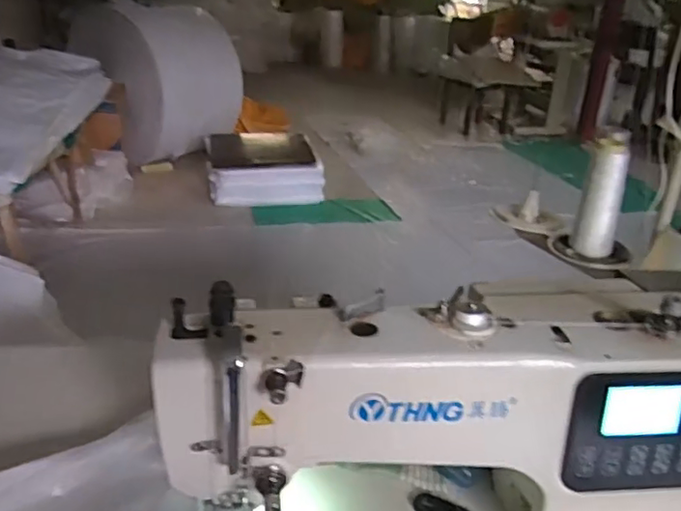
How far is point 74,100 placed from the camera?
8.406ft

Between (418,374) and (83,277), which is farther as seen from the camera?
(83,277)

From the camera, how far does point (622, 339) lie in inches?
18.24

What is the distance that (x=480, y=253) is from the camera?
8.883 feet

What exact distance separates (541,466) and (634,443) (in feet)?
0.242

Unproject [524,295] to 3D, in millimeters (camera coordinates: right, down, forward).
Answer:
(164, 35, 532)

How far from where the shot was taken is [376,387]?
430mm

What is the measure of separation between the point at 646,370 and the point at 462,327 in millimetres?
138

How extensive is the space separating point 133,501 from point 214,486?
134 mm

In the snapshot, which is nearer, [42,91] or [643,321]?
[643,321]

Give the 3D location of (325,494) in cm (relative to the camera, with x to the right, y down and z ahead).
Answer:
(-1.6, 24.0, 60.4)

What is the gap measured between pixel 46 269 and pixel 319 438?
256.0 centimetres

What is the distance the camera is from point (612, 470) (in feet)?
1.542

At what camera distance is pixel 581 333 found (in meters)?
0.467

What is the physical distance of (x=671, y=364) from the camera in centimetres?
45.0

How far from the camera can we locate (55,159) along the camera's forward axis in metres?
2.672

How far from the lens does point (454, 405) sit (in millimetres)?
443

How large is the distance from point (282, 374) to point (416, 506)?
0.896ft

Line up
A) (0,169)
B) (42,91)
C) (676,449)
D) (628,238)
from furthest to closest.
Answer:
(42,91)
(0,169)
(628,238)
(676,449)

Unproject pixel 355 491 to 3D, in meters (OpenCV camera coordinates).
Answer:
(0.016, 0.238, 0.608)

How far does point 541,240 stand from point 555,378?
58.9 centimetres

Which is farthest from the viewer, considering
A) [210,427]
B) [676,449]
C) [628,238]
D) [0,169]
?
[0,169]

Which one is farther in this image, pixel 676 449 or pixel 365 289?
pixel 365 289
